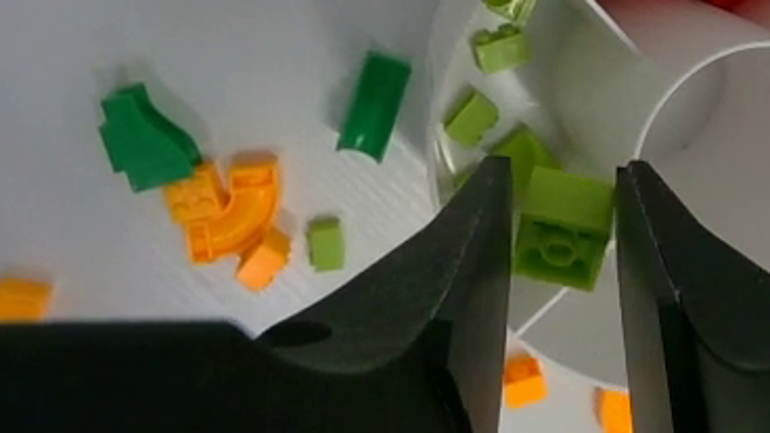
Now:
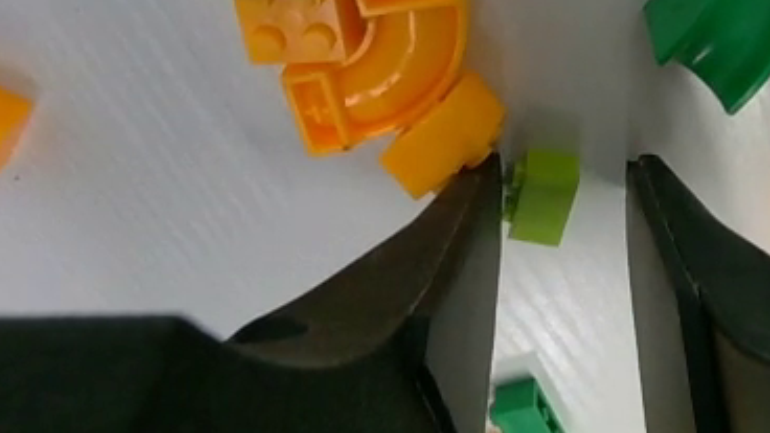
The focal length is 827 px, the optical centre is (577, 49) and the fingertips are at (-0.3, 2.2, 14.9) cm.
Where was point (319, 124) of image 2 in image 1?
[199, 250]
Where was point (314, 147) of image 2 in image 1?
[195, 261]
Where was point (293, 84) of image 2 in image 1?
[190, 229]
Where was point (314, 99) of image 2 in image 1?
[199, 236]
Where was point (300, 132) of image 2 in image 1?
[189, 255]
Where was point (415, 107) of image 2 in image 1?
[247, 242]
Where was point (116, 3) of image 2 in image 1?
[94, 217]
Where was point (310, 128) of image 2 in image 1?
[194, 252]
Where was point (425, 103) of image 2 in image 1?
[252, 241]
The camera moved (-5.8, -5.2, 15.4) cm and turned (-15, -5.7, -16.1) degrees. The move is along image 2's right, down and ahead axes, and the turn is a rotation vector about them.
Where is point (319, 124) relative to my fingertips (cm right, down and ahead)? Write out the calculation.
Same point in image 1: (199, 250)
Lens distortion: small
With the camera's turn undone = (199, 250) rotated by (15, 5.7, 16.1) degrees = (289, -66)
Shift in y = -66 - 124 = -190 px
Pixels from centre = -66 - 49 = -115 px
Depth = (focal length * move down - pixels from centre * move ahead) / shift = (827 * (-5.2) - (-115) * 15.4) / (-190) = (-4300.4 - (-1771)) / (-190) = -2529.4 / (-190) = 13.3 cm
Right of the camera = (x - centre x) * depth / focal length = (319 - 577) * 13.3 / 827 = -4.1 cm
Down from the camera = (y - centre y) * depth / focal length = (124 - 49) * 13.3 / 827 = 1.2 cm
Offset = (right, down, depth) - fingertips = (-4.1, 1.2, 13.3) - (-0.3, 2.2, 14.9) = (-3.8, -1.0, -1.6) cm
Between the fingers? no
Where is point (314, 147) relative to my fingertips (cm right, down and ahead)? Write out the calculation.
Same point in image 1: (195, 261)
Lens distortion: small
With the camera's turn undone = (195, 261) rotated by (15, 5.7, 16.1) degrees = (284, -57)
Shift in y = -57 - 147 = -204 px
Pixels from centre = -57 - 49 = -106 px
Depth = (focal length * move down - pixels from centre * move ahead) / shift = (827 * (-5.2) - (-106) * 15.4) / (-204) = (-4300.4 - (-1632.4)) / (-204) = -2668 / (-204) = 13.1 cm
Right of the camera = (x - centre x) * depth / focal length = (314 - 577) * 13.1 / 827 = -4.2 cm
Down from the camera = (y - centre y) * depth / focal length = (147 - 49) * 13.1 / 827 = 1.6 cm
Offset = (right, down, depth) - fingertips = (-4.2, 1.6, 13.1) - (-0.3, 2.2, 14.9) = (-3.9, -0.6, -1.8) cm
Between the fingers? maybe
